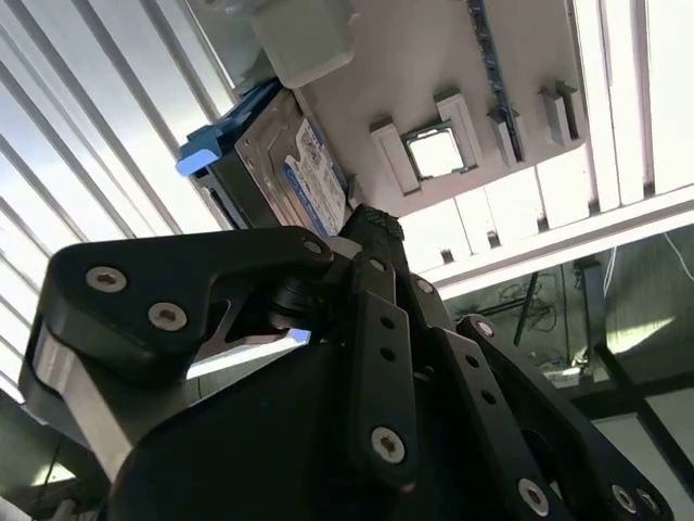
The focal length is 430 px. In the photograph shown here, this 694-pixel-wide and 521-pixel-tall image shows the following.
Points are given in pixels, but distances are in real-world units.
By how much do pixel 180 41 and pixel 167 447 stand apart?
0.293 metres

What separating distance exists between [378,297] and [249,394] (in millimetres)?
40

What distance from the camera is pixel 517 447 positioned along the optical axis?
0.247 ft

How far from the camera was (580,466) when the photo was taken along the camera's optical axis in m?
0.085

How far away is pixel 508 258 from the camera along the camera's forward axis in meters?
0.366

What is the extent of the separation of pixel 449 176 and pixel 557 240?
11.5 cm

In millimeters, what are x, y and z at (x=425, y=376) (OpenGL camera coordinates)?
(18, -26, -95)

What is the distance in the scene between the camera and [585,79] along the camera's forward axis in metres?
0.287

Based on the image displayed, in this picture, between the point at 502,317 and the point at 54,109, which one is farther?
the point at 502,317

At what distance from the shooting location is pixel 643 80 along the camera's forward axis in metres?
0.287

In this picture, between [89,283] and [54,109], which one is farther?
[54,109]

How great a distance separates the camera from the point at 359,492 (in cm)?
6.0

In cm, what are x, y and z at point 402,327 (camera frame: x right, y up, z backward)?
(1.3, -1.5, -9.5)

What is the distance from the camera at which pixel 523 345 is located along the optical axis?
59.50 inches

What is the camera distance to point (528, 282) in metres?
1.374

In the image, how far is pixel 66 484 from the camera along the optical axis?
1804 millimetres

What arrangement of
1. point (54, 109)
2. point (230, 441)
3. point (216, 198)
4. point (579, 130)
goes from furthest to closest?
point (54, 109) → point (579, 130) → point (216, 198) → point (230, 441)

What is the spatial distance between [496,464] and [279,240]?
0.220 ft

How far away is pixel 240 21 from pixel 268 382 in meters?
0.263

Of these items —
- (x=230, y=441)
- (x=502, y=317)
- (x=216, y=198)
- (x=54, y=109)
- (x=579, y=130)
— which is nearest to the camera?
(x=230, y=441)

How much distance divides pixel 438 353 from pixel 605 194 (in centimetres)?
30.4

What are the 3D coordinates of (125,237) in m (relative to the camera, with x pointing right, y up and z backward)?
(-0.187, 0.018, -0.364)

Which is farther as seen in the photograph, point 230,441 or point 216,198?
point 216,198
